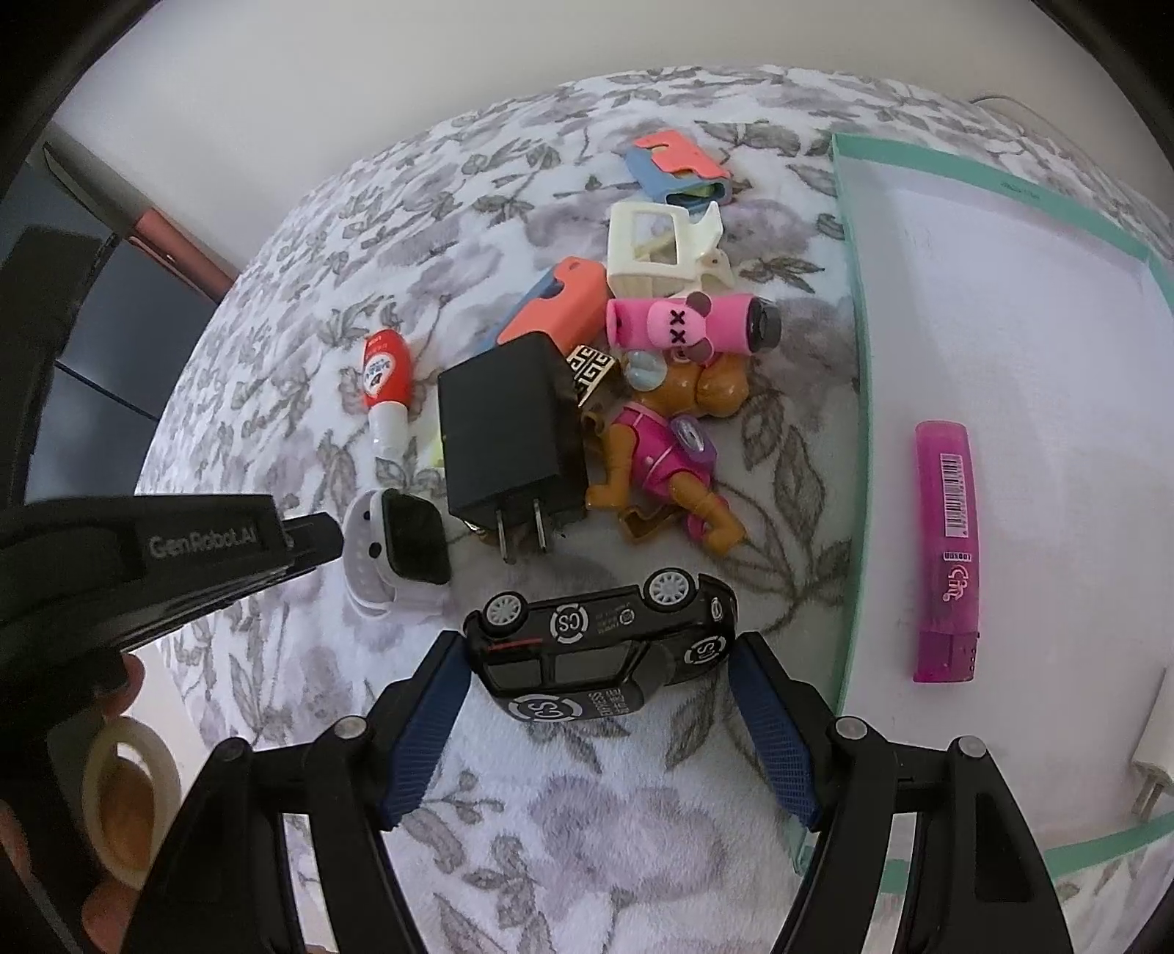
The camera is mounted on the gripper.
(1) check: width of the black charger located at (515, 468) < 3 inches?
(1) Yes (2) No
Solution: (1)
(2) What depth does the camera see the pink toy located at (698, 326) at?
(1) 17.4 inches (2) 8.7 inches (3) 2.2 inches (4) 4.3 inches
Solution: (4)
